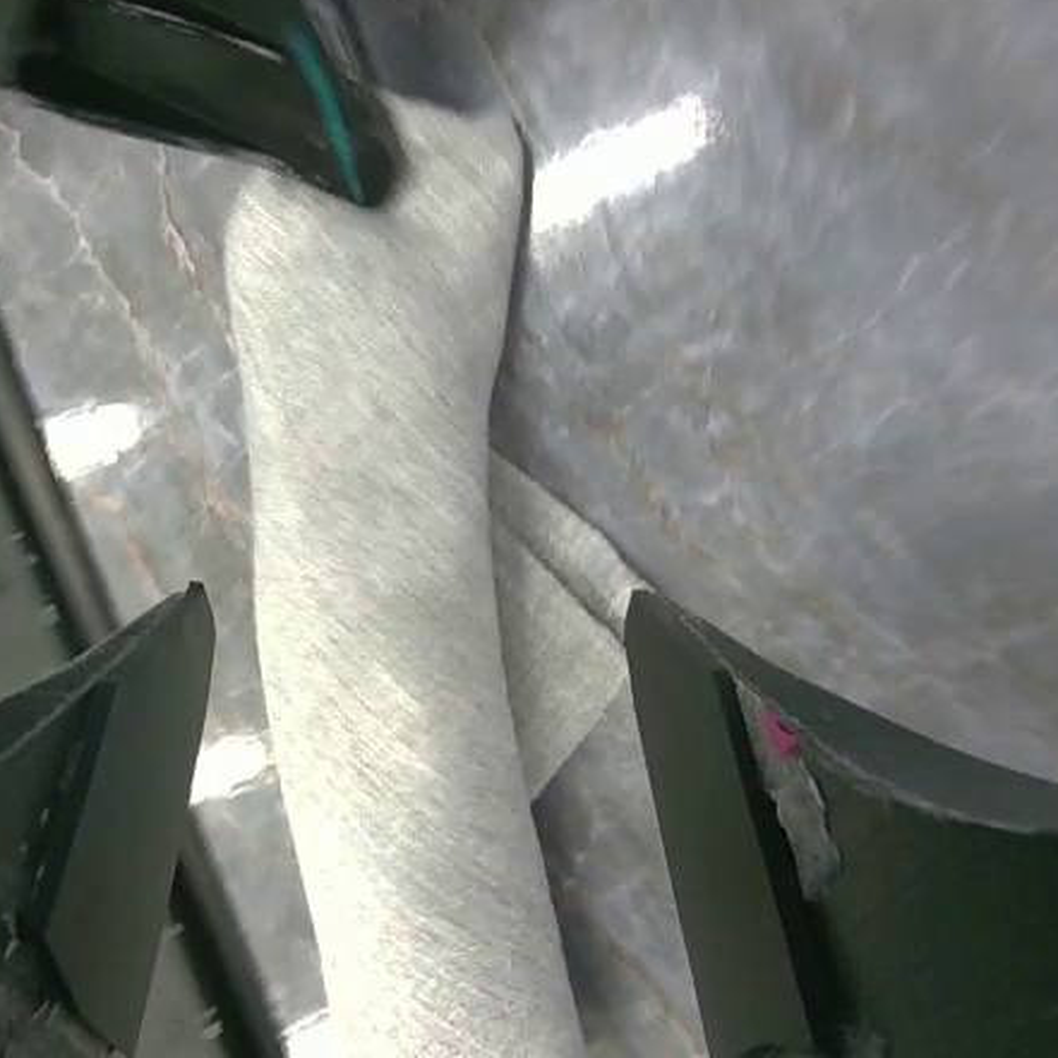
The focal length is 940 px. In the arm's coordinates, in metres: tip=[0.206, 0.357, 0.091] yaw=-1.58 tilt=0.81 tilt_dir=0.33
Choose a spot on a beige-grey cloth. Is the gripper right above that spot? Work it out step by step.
Beige-grey cloth: at (421, 720)
Going straight down, the gripper lands at: (534, 533)
Offset right in the image ≈ -0.018 m
Offset up in the image ≈ -0.037 m
Image right, in the arm's axes = (cos(yaw), sin(yaw)) = (cos(-1.58), sin(-1.58)) = (-0.009, -1.000)
Image up, in the arm's axes = (-sin(yaw), cos(yaw)) = (1.000, -0.009)
Move = offset right · image right + offset up · image up = -0.018 · (-0.009, -1.000) + (-0.037) · (1.000, -0.009) = (-0.037, 0.018) m
New position = tip + move = (0.206, 0.357) + (-0.037, 0.018) = (0.169, 0.375) m
Distance to move = √((-0.037)² + 0.018²) = 0.041 m
Lined up (within 0.02 m)? 0.041 ≥ 0.02, so no
